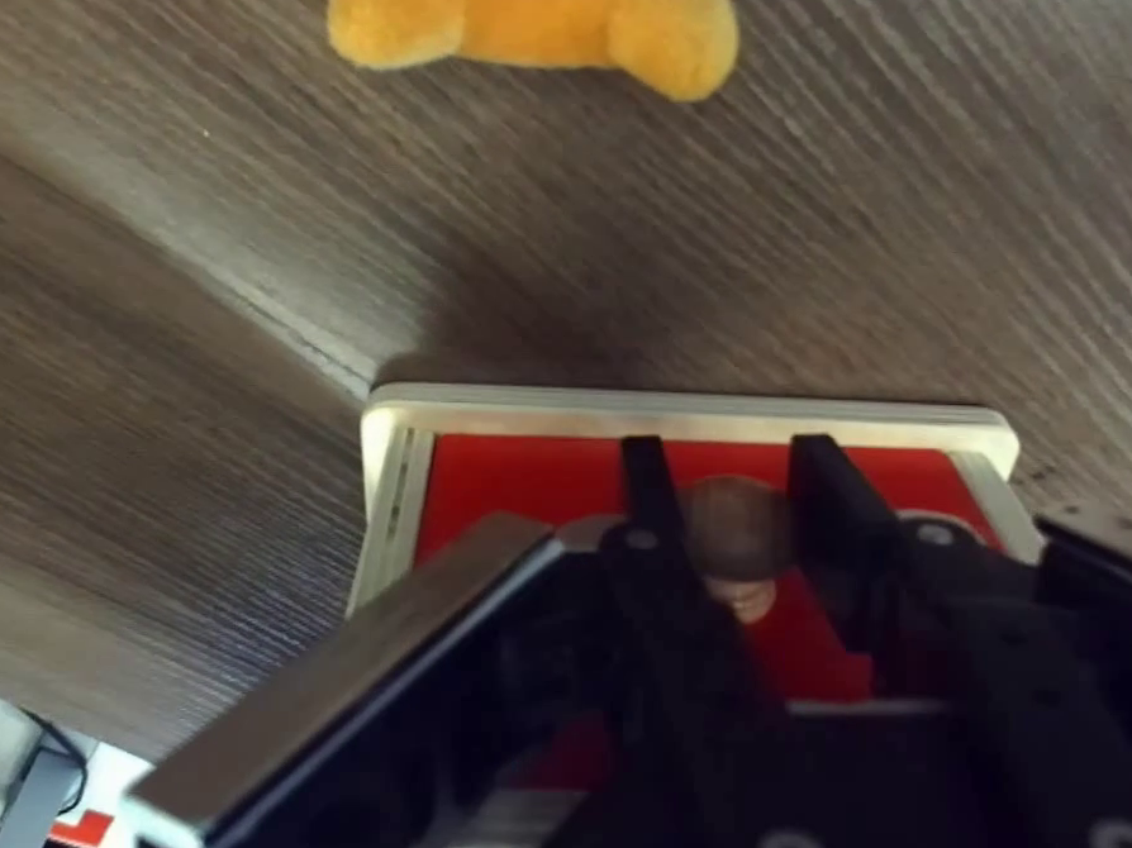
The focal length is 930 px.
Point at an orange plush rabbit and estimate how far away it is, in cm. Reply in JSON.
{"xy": [517, 3], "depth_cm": 13.8}
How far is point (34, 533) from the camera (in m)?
0.25
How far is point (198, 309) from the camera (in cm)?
20.6
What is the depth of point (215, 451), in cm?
23.0
